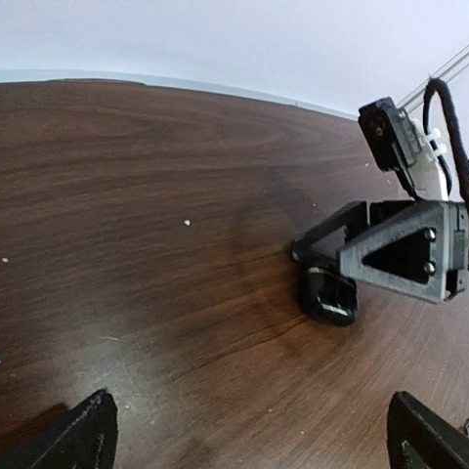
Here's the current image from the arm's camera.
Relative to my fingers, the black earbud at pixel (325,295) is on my right.
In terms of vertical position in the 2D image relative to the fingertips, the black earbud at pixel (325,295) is further up.
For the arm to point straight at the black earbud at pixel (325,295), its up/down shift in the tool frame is 3.8cm down.
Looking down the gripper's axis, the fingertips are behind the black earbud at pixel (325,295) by 12.8cm.
